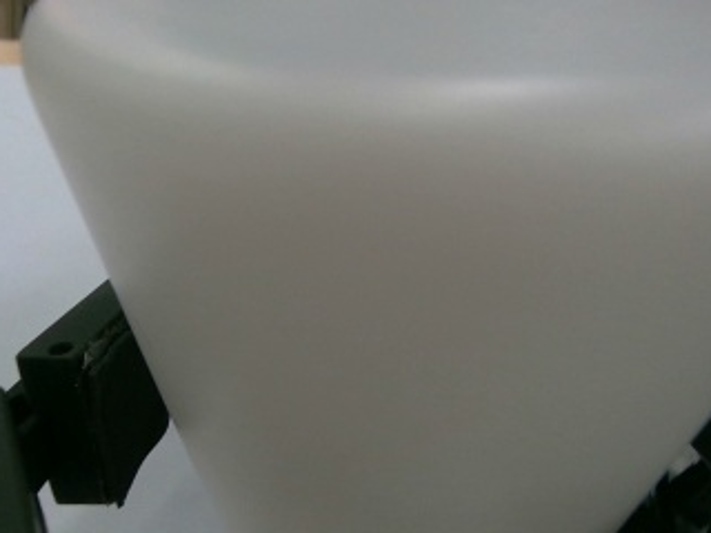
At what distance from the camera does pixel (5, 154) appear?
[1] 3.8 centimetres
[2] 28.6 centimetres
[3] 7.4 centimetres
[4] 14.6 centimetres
2
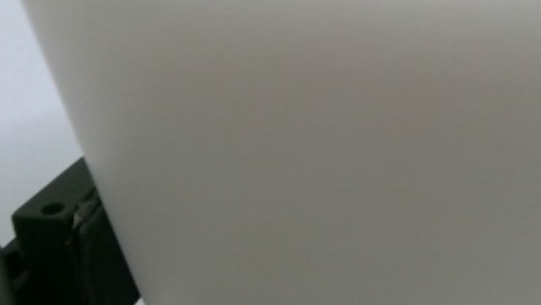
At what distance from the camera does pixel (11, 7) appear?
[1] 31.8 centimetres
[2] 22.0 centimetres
2
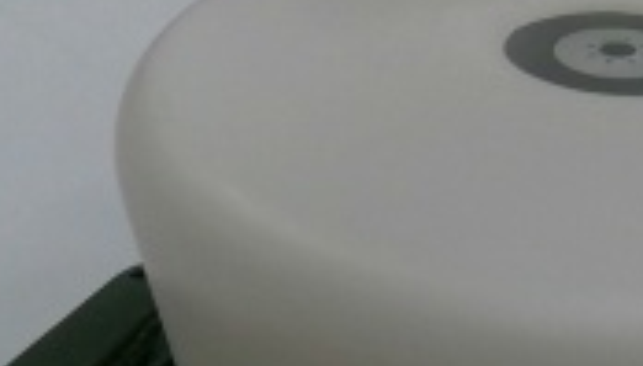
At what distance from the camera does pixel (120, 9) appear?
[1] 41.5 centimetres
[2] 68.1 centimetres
1
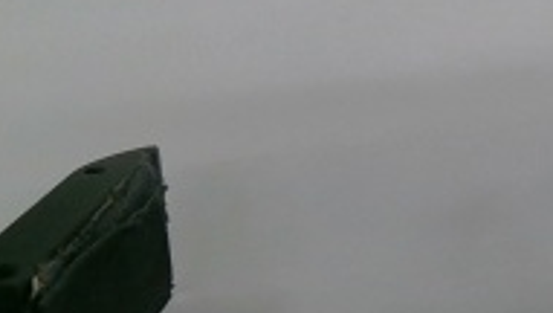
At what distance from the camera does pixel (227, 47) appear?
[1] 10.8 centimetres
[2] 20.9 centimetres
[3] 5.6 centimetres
2
